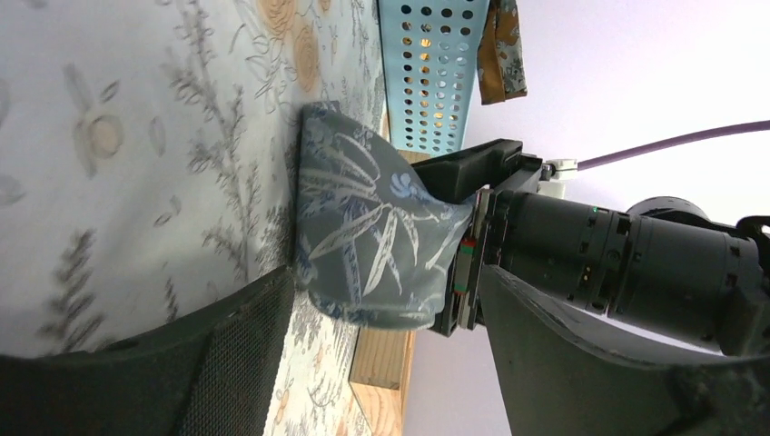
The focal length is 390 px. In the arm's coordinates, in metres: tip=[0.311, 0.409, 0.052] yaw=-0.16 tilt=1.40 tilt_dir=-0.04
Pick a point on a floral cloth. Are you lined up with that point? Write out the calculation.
Floral cloth: pixel (380, 232)
Spot straight below the gripper: (265, 255)
Gap right in the image ≈ 0.020 m
Gap up in the image ≈ 0.000 m
Image right, in the arm's axes = (cos(yaw), sin(yaw)) = (cos(-0.16), sin(-0.16)) = (0.987, -0.159)
Image up, in the arm's axes = (-sin(yaw), cos(yaw)) = (0.159, 0.987)
Move = gap right × image right + gap up × image up = 0.020 × (0.987, -0.159) + 0.000 × (0.159, 0.987) = (0.020, -0.003) m
Goal = tip + move = (0.311, 0.409) + (0.020, -0.003) = (0.331, 0.406) m
Length of the move = √(0.020² + (-0.003)²) = 0.02022 m
Lined up (within 0.02 m)? 0.02022 ≥ 0.02, so no
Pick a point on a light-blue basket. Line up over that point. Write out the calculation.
Light-blue basket: pixel (431, 29)
Spot straight below the gripper: (265, 255)
Gap right in the image ≈ 0.235 m
Gap up in the image ≈ 0.015 m
Image right, in the arm's axes = (cos(yaw), sin(yaw)) = (cos(-0.16), sin(-0.16)) = (0.987, -0.159)
Image up, in the arm's axes = (-sin(yaw), cos(yaw)) = (0.159, 0.987)
Move = gap right × image right + gap up × image up = 0.235 × (0.987, -0.159) + 0.015 × (0.159, 0.987) = (0.234, -0.023) m
Goal = tip + move = (0.311, 0.409) + (0.234, -0.023) = (0.545, 0.386) m
Length of the move = √(0.234² + (-0.023)²) = 0.235 m
Lined up before moving (within 0.02 m)? 0.235 ≥ 0.02, so no
